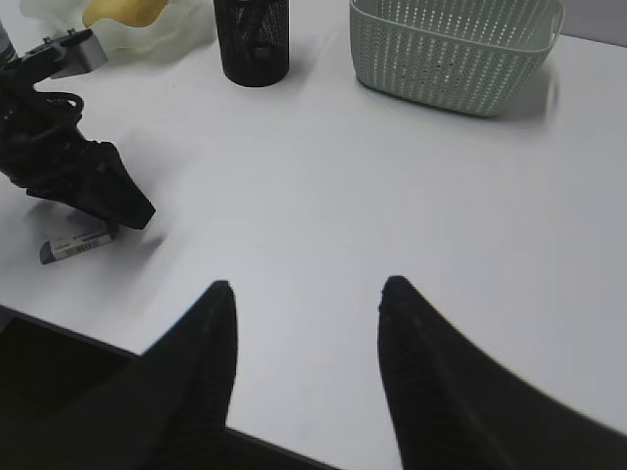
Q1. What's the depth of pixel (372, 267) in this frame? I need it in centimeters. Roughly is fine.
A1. Depth: 39 cm.

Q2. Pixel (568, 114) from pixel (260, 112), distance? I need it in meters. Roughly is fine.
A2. roughly 0.33 m

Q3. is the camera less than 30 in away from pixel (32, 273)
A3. Yep

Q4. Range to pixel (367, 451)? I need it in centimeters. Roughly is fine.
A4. Estimated at 31 cm.

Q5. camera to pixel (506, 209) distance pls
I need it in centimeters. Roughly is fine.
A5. 43 cm or so.

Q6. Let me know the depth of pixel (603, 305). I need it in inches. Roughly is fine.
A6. About 15 in.

